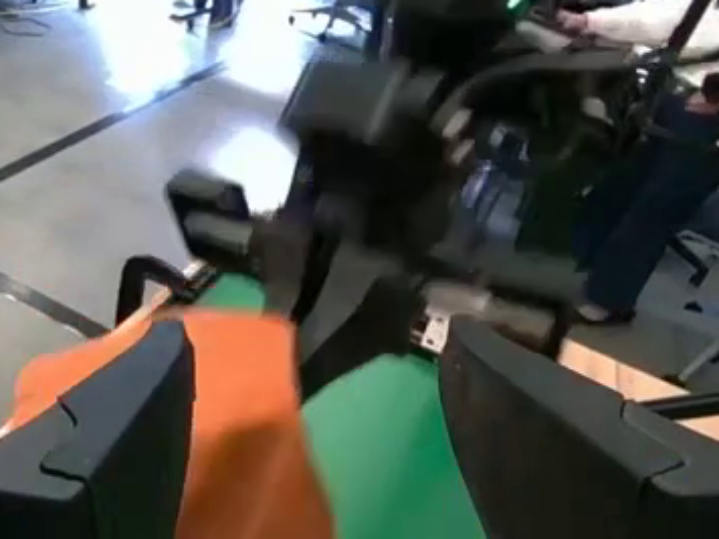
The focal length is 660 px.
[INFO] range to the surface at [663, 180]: 2.45 meters
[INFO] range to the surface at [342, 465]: 0.70 meters
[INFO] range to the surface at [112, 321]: 2.08 meters
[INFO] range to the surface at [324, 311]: 0.27 meters
